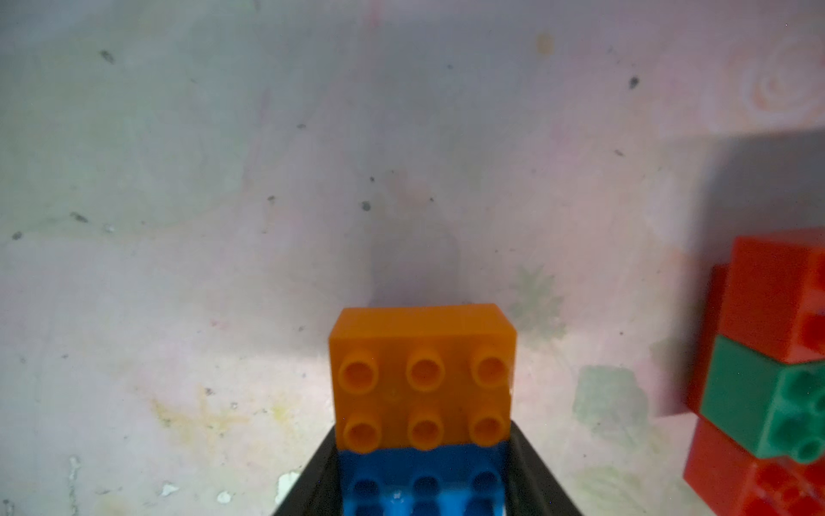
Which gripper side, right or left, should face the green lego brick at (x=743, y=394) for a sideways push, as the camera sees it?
right
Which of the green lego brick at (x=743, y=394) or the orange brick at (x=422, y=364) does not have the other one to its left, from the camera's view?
the orange brick
